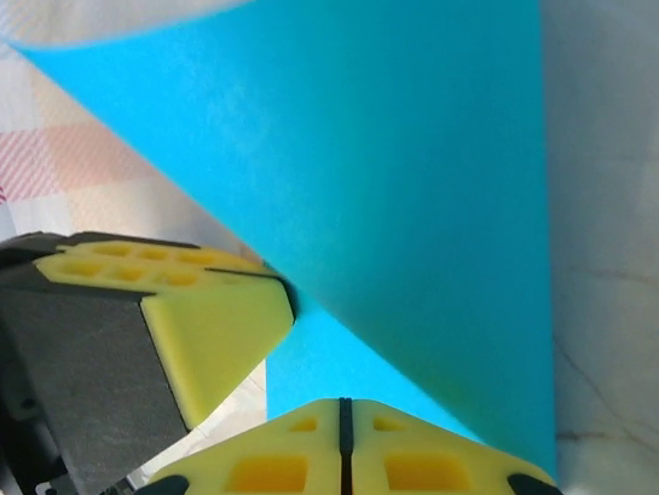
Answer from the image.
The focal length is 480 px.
Tell me the distance from the viewpoint to point <574, 337>. 7.5 centimetres
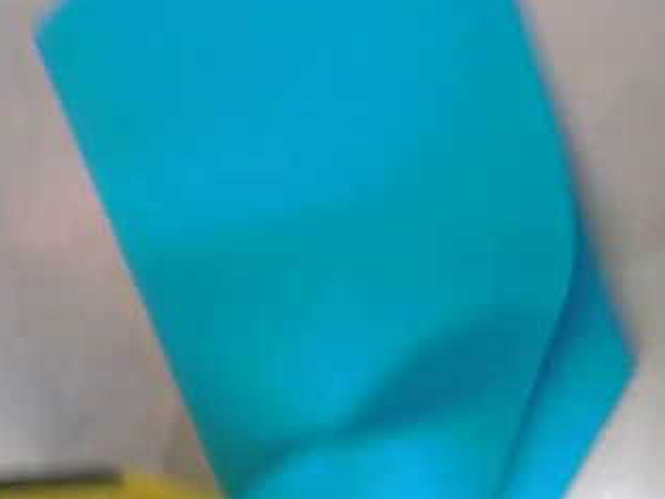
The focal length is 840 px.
Tell me the distance from the viewpoint to point <334, 238>. 14.4 centimetres
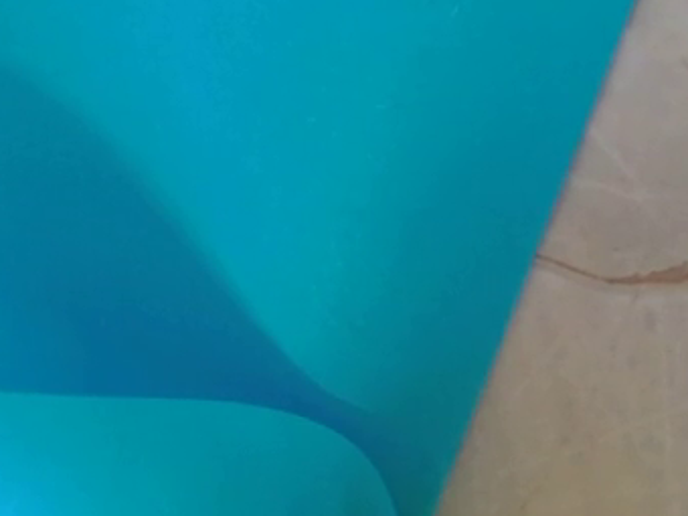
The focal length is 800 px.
Tell me the distance from the viewpoint to point <225, 266>. 8.3 centimetres
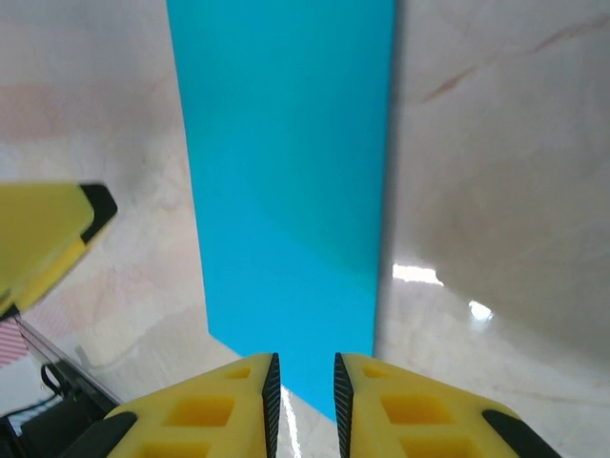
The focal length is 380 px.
Tell me the distance from the viewpoint to point <96, 93>. 19.6 centimetres
